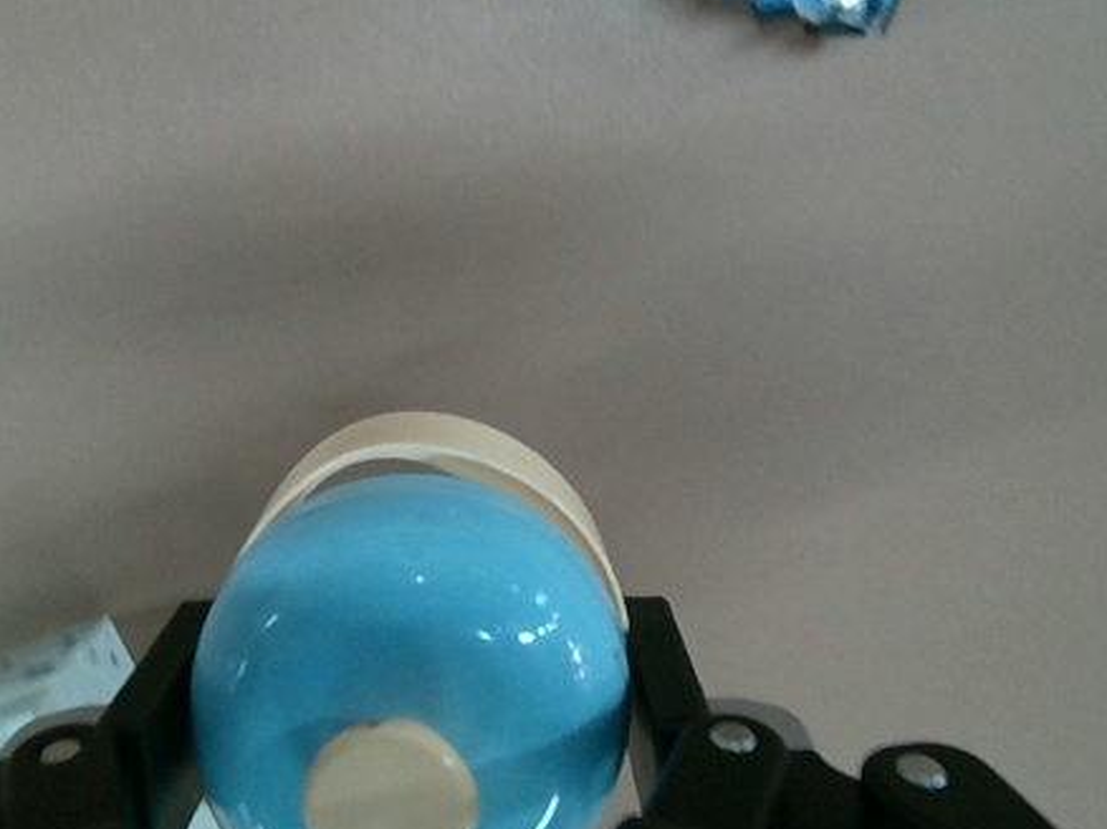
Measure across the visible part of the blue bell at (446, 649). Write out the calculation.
True size ≈ 5.5 cm
Endpoints: (198, 649), (625, 649)
Size in pixels = 625 − 198 = 427 px
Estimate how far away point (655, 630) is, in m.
0.14
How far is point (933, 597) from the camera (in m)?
0.24
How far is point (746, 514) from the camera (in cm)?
23.9
